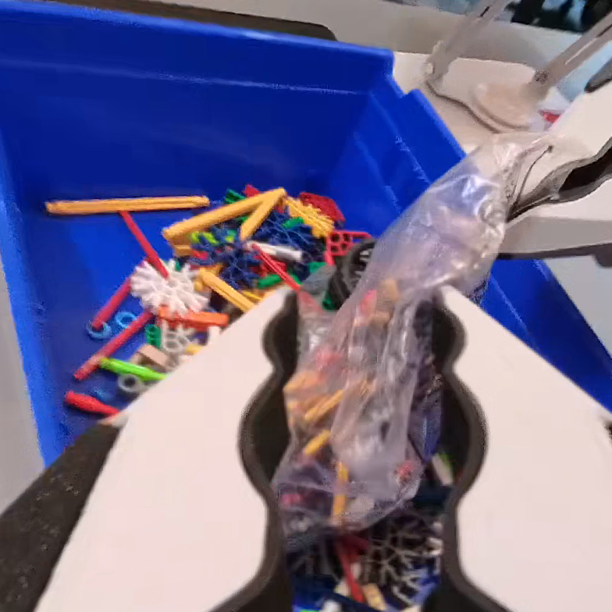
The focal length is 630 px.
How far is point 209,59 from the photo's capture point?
33.3 centimetres

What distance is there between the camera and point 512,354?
0.345ft

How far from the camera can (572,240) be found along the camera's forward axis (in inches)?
8.04

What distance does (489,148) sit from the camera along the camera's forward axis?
0.183 m

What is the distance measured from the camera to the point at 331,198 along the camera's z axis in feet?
1.373

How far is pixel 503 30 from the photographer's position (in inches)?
28.42
